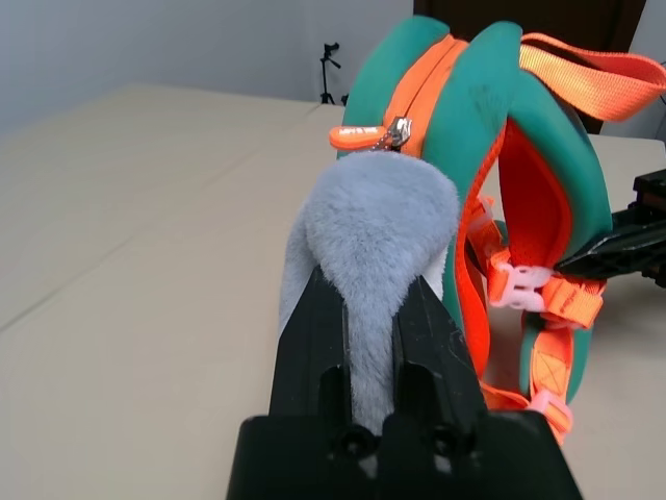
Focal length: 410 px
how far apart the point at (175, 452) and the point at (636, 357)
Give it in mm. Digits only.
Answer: 379
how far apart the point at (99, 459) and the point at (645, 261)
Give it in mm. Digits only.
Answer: 392
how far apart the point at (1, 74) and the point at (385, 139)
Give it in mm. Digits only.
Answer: 1424
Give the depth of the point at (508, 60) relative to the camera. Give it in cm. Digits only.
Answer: 18.7
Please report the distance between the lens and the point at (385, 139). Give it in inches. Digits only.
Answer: 7.0
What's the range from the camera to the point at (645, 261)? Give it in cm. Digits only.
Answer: 25.4
